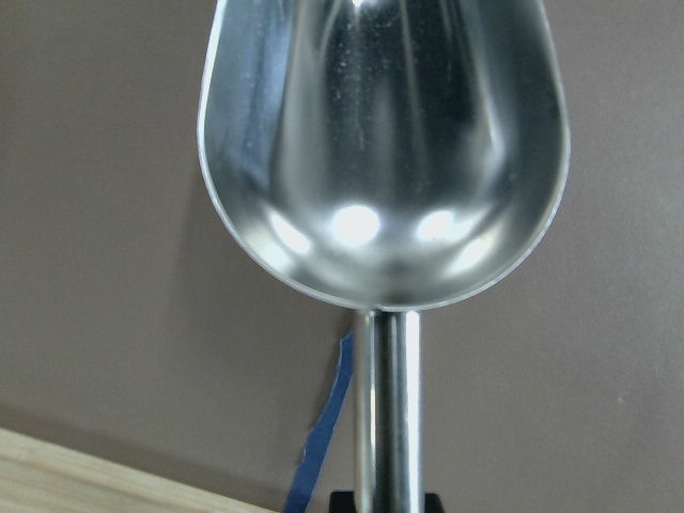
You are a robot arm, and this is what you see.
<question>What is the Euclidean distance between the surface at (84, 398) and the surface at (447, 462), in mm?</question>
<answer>Approx. 163 millimetres.</answer>
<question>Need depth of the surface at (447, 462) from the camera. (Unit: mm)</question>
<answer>Approx. 220 millimetres.</answer>
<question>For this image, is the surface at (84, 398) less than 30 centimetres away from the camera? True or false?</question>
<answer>True.</answer>
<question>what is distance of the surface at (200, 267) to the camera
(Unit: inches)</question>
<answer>Approx. 8.5 inches.</answer>
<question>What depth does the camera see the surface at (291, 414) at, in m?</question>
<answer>Approx. 0.219 metres.</answer>
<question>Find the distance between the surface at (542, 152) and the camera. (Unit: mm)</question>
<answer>Approx. 139 millimetres.</answer>
